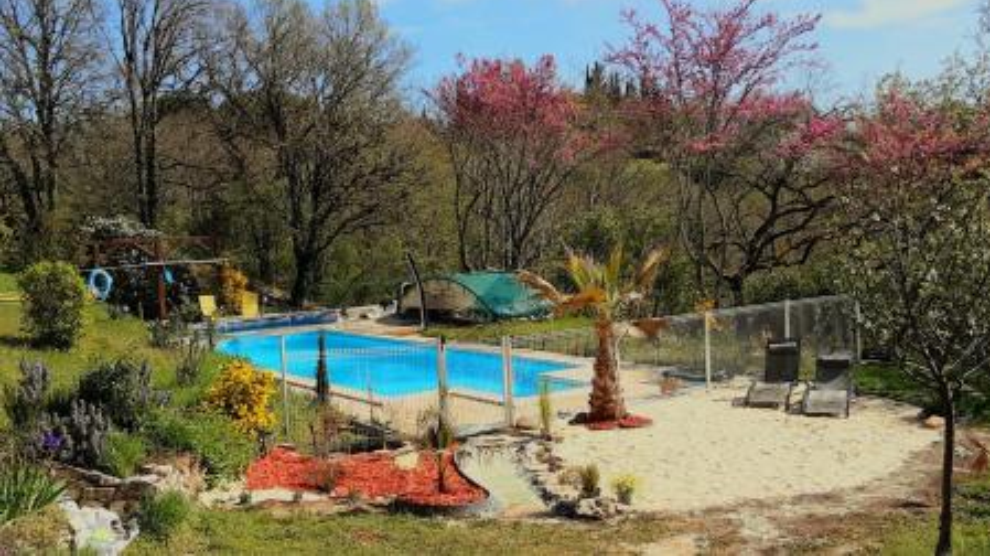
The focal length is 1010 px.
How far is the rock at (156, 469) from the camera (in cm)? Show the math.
Edge pixels: (141, 469), (176, 472)
Physical size: about 31.4 cm
Apparent size = sqrt((176 - 141)^2 + (472 - 469)^2) = 35 px
Distance = focal length * physical size / apparent size = 1010 * 31.4 / 35 = 906.1 cm
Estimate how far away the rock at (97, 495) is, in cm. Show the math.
Edge pixels: (80, 493), (114, 495)
Physical size: about 27.3 cm
Apparent size = sqrt((114 - 80)^2 + (495 - 493)^2) = 34 px
Distance = focal length * physical size / apparent size = 1010 * 27.3 / 34 = 811.0 cm
